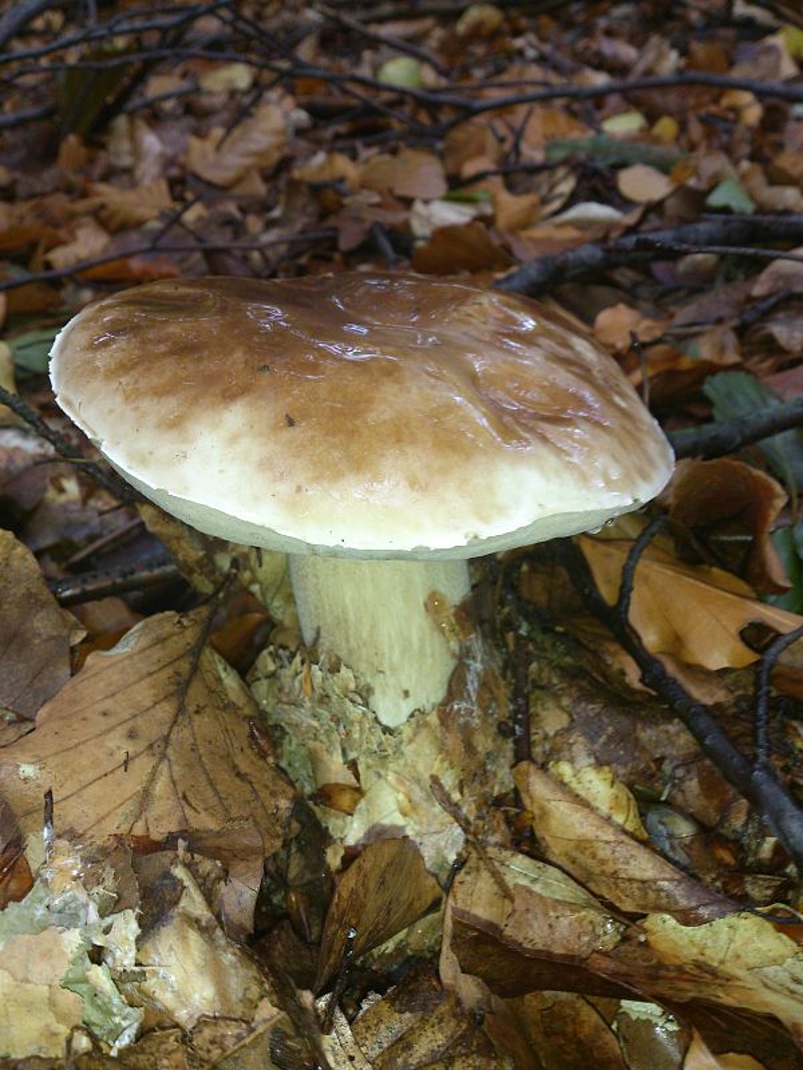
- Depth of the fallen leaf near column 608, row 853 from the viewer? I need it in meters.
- 0.265 m.
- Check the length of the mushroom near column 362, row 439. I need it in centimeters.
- 11.7 cm.
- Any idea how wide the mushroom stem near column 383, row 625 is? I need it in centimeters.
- 3.4 cm.
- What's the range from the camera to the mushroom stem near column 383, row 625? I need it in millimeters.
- 269 mm.
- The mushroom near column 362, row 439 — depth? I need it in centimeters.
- 21.1 cm.
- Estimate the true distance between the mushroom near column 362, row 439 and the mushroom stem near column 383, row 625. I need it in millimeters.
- 69 mm.
